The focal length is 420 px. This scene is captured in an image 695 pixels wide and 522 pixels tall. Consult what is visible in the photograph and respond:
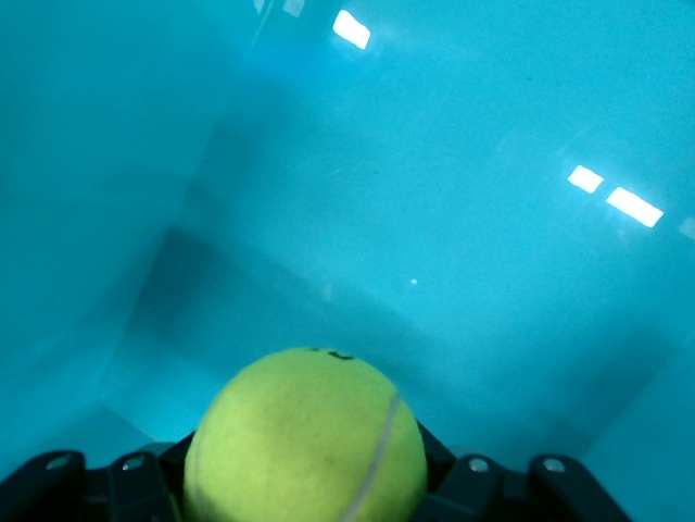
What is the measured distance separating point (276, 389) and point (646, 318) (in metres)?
0.15

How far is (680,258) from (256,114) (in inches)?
7.17

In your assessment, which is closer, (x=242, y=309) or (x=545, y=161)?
(x=545, y=161)

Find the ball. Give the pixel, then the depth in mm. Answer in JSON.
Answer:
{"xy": [306, 440], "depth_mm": 98}

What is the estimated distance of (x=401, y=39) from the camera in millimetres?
165

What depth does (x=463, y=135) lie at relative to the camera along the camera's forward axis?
0.553ft

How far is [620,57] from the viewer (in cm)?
15.3

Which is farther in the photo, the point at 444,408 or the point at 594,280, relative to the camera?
the point at 444,408

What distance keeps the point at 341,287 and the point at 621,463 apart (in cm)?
14.0

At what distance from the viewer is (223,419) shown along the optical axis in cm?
10.7

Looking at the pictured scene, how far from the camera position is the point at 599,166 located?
16.2cm

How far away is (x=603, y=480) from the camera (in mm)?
178

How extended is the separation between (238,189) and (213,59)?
0.177 ft

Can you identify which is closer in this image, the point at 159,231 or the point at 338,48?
the point at 338,48

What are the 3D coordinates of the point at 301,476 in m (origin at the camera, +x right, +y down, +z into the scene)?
(-0.011, 0.048, 0.093)

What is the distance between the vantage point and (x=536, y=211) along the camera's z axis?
6.68 inches

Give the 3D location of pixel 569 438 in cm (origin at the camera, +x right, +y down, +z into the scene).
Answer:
(9.9, 7.9, 18.7)

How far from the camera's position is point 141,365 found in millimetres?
219
